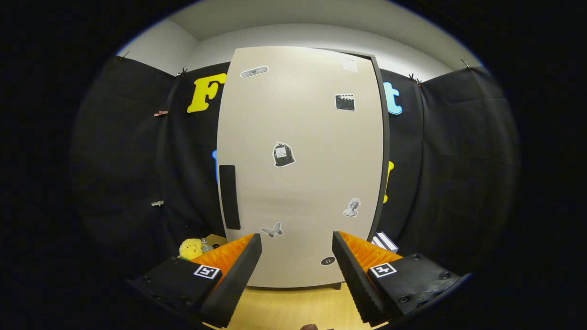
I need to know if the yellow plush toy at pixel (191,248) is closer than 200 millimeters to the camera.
no
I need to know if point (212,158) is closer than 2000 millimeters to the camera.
yes
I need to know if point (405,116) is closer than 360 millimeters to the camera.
no
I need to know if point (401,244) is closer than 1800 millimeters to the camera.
yes
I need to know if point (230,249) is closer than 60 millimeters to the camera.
no
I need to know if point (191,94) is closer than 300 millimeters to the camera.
no
